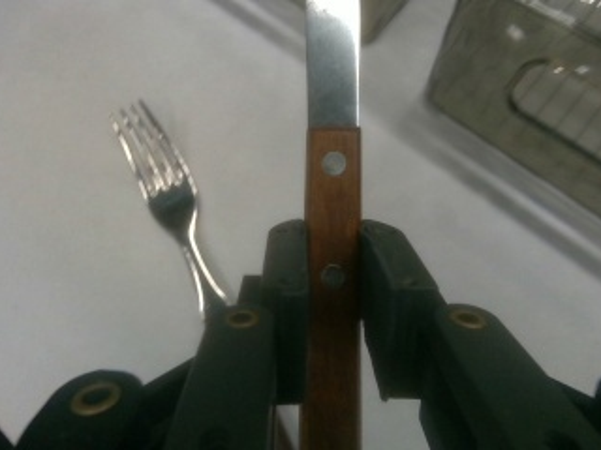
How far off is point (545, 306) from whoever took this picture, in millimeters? 175
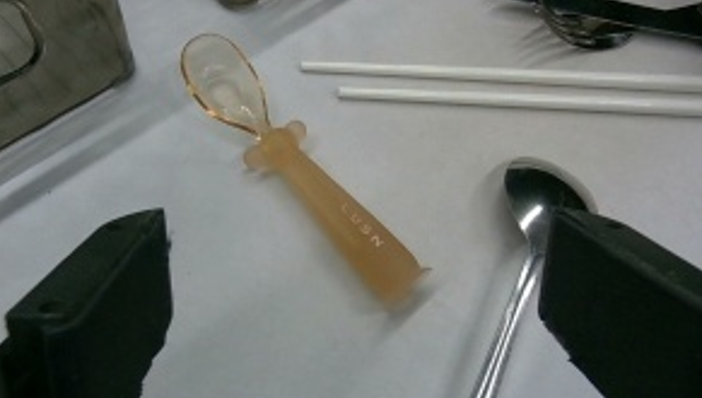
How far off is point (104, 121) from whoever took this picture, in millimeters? 200
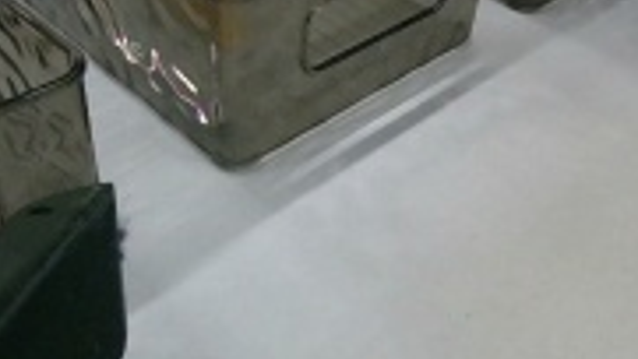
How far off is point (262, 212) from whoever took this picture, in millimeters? 278
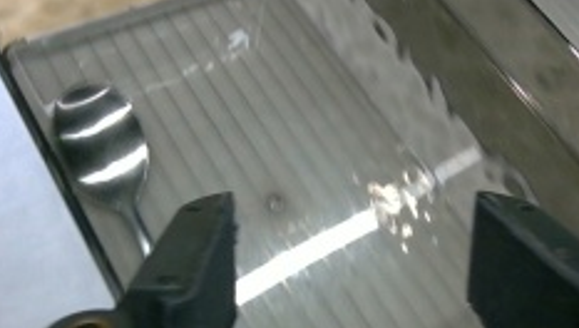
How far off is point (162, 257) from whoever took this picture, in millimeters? 82
